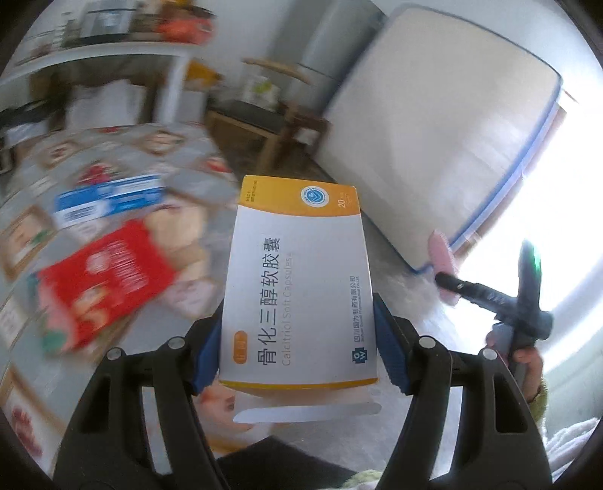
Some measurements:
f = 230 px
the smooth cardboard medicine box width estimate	2.7 inches
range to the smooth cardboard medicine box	4.0 inches
